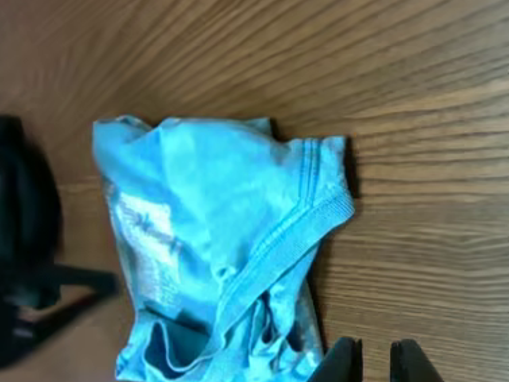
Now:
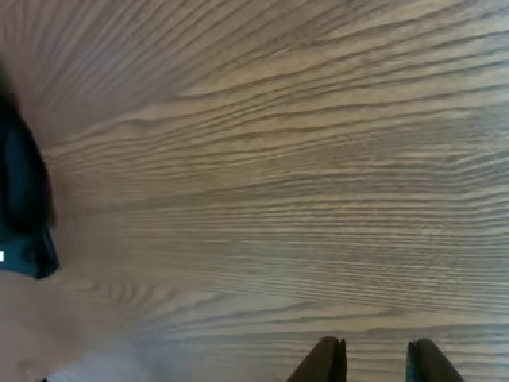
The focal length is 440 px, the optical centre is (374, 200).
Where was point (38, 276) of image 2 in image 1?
[38, 306]
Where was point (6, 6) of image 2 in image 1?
[52, 53]
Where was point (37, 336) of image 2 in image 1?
[24, 367]
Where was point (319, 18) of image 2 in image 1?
[349, 99]
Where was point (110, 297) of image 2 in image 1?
[108, 334]
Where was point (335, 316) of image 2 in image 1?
hidden
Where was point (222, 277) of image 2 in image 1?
hidden
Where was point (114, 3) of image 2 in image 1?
[156, 62]
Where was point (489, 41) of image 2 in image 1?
[505, 137]
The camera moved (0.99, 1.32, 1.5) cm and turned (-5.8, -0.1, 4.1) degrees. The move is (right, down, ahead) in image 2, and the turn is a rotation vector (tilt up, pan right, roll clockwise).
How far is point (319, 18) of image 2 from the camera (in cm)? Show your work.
Same point in image 1: (349, 99)
Lens distortion: small
With the camera's turn undone = (349, 99) rotated by (5.8, 0.1, -4.1) degrees = (340, 53)
Parallax in y = 53 - 18 = 35 px
Pixels from centre = 53 - 200 = -147 px
Depth = (focal length * move down - pixels from centre * move ahead) / parallax = (440 * 1.32 - (-147) * 1.5) / 35 = (580.8 - (-220.5)) / 35 = 801.3 / 35 = 22.9 cm
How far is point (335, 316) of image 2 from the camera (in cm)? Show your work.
Same point in image 1: hidden, so can't triangulate
Estimated depth ~ 30.5 cm
